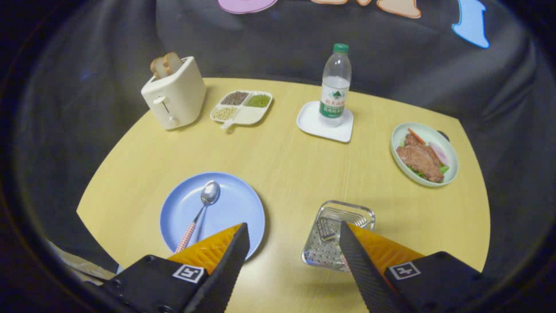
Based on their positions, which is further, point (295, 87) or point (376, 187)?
point (295, 87)

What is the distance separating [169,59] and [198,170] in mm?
368

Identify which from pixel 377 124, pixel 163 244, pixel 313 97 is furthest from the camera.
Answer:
pixel 313 97

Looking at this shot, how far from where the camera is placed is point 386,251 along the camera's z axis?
86mm

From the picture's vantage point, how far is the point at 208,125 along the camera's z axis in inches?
19.32

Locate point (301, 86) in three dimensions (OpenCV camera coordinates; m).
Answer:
(0.073, -0.264, 0.580)

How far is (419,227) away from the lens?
25.7 centimetres

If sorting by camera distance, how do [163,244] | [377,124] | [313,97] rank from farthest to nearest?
1. [313,97]
2. [377,124]
3. [163,244]

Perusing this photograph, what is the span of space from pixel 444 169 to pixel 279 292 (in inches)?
17.10

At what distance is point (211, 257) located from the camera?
91mm

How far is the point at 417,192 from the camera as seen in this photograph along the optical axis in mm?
305

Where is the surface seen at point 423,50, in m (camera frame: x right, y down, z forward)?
(0.430, -0.376, 0.347)

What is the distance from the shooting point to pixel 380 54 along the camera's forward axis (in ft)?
1.432

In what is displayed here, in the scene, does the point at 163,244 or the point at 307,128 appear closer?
the point at 163,244

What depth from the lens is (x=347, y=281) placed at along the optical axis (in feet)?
0.731

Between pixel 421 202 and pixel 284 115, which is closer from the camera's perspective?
pixel 421 202

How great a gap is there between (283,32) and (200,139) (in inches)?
18.43

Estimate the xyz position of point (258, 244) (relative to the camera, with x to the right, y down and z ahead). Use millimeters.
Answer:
(-34, 155, 260)

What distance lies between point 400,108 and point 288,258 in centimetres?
57.0

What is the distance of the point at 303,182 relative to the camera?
35.8cm

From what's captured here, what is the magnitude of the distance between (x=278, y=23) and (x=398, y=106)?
0.506 m

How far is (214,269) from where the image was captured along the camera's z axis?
0.079 m

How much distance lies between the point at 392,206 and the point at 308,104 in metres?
0.368
